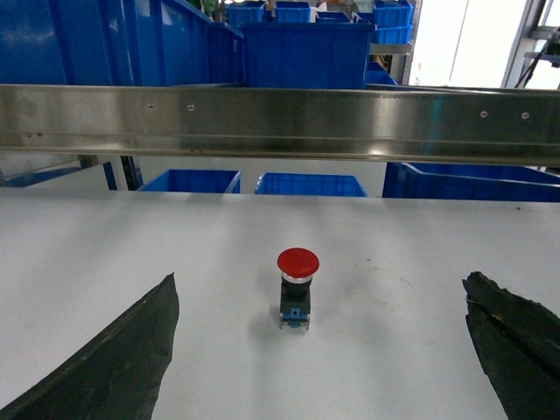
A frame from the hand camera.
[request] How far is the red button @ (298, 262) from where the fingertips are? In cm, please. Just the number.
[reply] 22.0
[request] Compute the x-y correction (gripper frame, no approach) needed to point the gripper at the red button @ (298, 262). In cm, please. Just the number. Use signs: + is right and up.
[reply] [0.3, -12.7]
